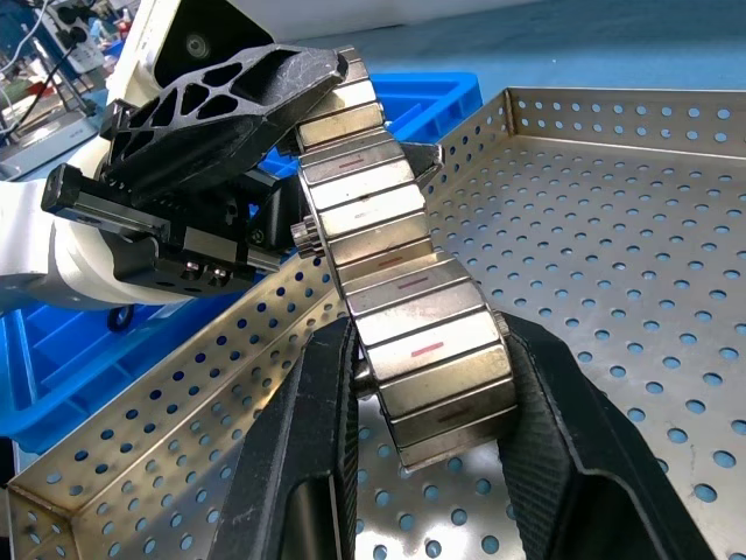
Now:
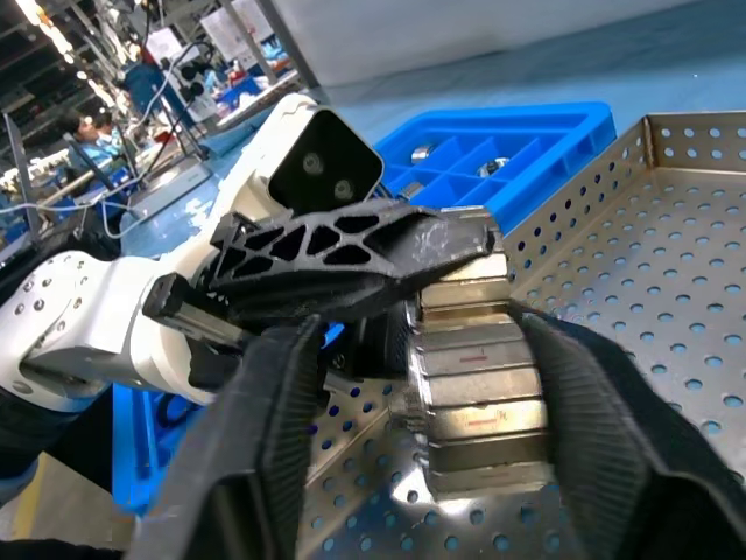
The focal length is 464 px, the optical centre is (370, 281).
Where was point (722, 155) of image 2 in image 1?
[562, 126]
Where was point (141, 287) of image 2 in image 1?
[16, 206]
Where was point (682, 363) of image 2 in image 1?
[515, 288]
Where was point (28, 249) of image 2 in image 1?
out of view
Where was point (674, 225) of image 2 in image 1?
[523, 182]
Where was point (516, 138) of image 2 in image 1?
[401, 102]
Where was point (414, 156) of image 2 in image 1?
hidden
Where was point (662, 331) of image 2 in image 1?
[504, 265]
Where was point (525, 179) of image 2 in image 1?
[401, 135]
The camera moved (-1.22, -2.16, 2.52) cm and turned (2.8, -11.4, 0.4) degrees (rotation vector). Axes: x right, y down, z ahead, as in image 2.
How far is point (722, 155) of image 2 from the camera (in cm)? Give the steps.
Match in image 1: (562, 126)
Lens distortion: small
Corrected for the turn = (562, 126) rotated by (-2.8, 11.4, -0.4) degrees = (676, 133)
Parallax in x = 676 - 722 = -46 px
Pixels from centre = 676 - 370 = 306 px
Depth = (focal length × move right - pixels from centre × move ahead) / parallax = (464 × (-1.22) - 306 × 2.52) / (-46) = (-566.08 - 771.12) / (-46) = -1337.2 / (-46) = 29.1 cm
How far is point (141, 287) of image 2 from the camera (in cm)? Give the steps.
Match in image 1: (16, 206)
Lens distortion: small
Corrected for the turn = (16, 206) rotated by (-2.8, 11.4, -0.4) degrees = (145, 238)
Parallax in y = 238 - 287 = -49 px
Pixels from centre = 238 - 281 = -43 px
Depth = (focal length × move down - pixels from centre × move ahead) / parallax = (464 × (-2.16) - (-43) × 2.52) / (-49) = (-1002.24 - (-108.36)) / (-49) = -893.88 / (-49) = 18.2 cm
